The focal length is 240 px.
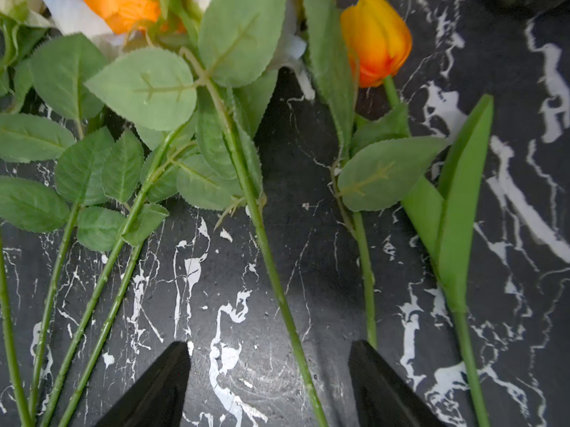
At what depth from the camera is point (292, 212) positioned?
16.3 centimetres

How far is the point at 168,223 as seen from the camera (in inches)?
7.03

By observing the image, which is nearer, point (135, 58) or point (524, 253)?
point (135, 58)

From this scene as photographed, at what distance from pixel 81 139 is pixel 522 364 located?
0.980 ft

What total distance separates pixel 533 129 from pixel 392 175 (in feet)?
0.293

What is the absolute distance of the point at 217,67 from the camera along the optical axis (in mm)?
109

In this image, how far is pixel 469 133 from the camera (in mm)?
137

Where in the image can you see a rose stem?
[273, 267]

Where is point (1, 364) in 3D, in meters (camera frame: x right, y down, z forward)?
(-0.257, 0.128, 0.197)

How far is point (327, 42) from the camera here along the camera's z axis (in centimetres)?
10.0

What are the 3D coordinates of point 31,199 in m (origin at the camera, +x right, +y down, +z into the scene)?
(-0.186, -0.009, 0.162)

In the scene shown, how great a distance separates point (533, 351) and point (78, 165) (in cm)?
30.4

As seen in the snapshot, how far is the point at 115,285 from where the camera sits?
0.183 meters

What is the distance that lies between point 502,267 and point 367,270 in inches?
2.83

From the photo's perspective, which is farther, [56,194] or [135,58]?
[56,194]

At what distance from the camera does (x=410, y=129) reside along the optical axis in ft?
0.508

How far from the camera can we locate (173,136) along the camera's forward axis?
158mm

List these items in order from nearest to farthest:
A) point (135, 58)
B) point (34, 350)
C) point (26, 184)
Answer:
1. point (135, 58)
2. point (26, 184)
3. point (34, 350)
